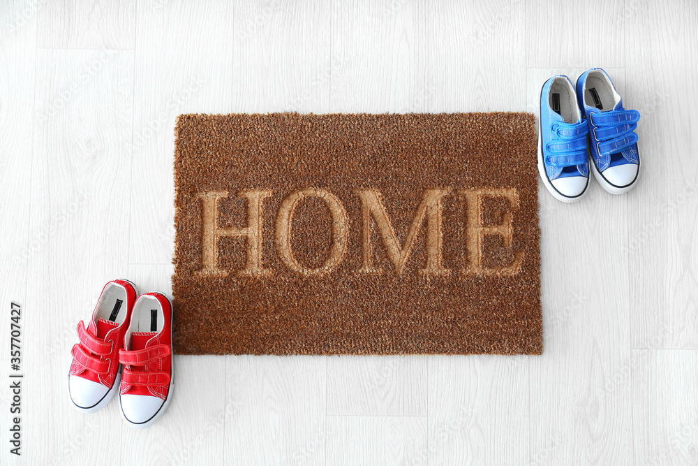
Does the red sneaker at pixel (101, 348) surpass 49mm in width?
Yes
How long is the brown coir door mat at pixel (357, 233)?
604mm
Teleop here, how wide is the pair of blue sneakers at pixel (585, 136) so I can set the jaws?
164mm
check: width of the blue sneaker at pixel (562, 142) < 100mm?
Yes
is the pair of red sneakers at pixel (126, 349) thinner than 64mm across
No
Where along the depth axis is the pair of blue sneakers at pixel (585, 136), counting from the camera?
825mm
What's the physical length of the blue sneaker at pixel (562, 142)?
209mm
how big is the red sneaker at pixel (101, 348) lengthwise
221mm
